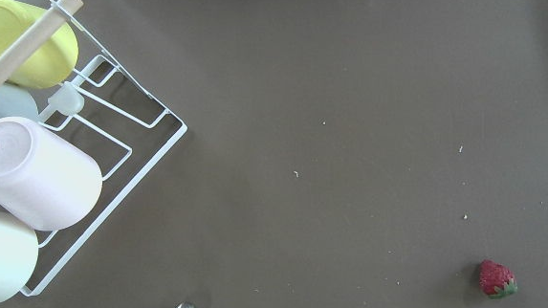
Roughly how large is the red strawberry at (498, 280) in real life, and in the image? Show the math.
Actual size ≈ 3.1 cm
Edges: (498, 264), (498, 297)
Size in the image = 297 - 264 = 33 px
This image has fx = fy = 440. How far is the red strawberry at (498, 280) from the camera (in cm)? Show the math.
Distance from the camera = focal length · actual size / size in the image = 440 · 3.1 / 33 = 41.3 cm
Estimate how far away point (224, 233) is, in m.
0.455
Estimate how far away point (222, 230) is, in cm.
45.6
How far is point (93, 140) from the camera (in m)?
0.482
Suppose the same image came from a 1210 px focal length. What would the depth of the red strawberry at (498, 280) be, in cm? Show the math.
Distance from the camera = focal length · actual size / size in the image = 1210 · 3.1 / 33 = 113.7 cm
